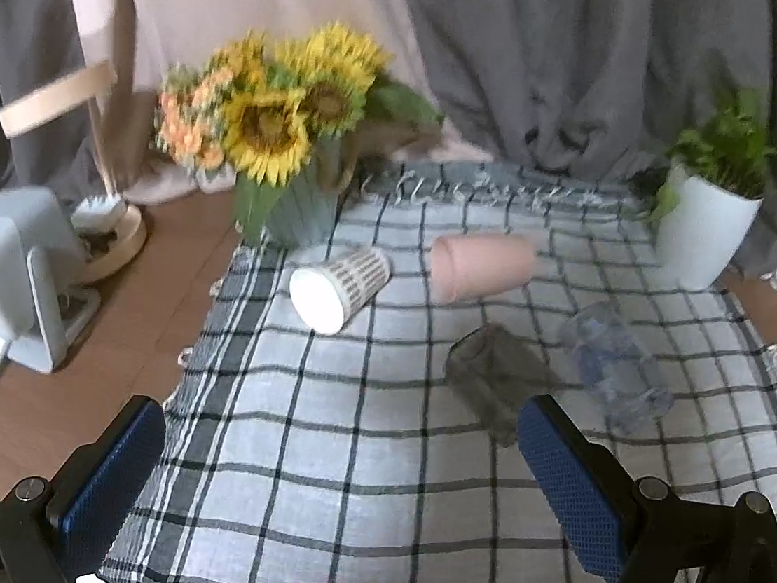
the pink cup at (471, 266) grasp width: 6.6 centimetres.
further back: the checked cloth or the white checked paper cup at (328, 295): The white checked paper cup.
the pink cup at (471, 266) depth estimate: 42.5 centimetres.
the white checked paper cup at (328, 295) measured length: 10.7 centimetres.
